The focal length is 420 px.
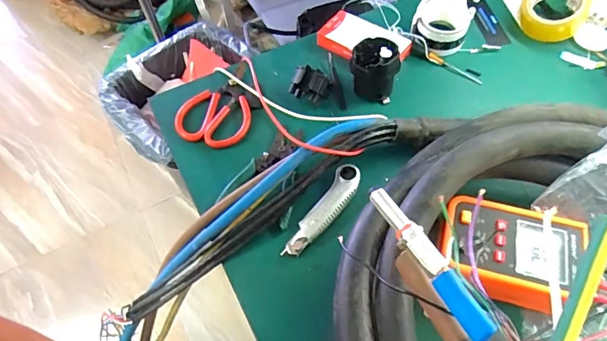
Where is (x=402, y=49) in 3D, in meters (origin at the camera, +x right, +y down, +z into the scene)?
(0.173, -0.211, 0.739)

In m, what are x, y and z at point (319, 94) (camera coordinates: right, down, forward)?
(0.025, -0.118, 0.658)

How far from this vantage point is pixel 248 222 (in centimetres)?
55.7

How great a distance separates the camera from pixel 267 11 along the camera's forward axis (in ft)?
7.425

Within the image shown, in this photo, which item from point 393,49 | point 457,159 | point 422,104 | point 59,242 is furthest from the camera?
point 59,242

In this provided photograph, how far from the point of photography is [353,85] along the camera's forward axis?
71.1 cm

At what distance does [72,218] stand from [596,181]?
1.708 m

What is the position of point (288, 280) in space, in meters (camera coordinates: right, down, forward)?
(-0.019, 0.141, 0.541)

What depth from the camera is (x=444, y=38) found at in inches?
28.46

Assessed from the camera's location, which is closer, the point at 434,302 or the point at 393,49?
the point at 434,302

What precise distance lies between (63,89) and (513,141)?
2266mm

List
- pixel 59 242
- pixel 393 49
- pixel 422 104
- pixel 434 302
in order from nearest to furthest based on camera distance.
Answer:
pixel 434 302 → pixel 393 49 → pixel 422 104 → pixel 59 242

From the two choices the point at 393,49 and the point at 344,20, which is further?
the point at 344,20

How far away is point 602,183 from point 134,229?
1515mm

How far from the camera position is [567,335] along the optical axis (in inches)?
8.06

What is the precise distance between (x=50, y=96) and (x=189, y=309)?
1.464 m

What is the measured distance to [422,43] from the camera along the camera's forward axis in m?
0.736

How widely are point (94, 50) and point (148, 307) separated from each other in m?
2.093

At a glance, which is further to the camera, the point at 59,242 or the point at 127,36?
the point at 127,36

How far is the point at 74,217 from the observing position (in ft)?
5.435

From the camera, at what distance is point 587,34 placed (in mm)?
753

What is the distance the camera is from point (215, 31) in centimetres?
128.3

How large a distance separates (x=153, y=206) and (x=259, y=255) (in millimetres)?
1198
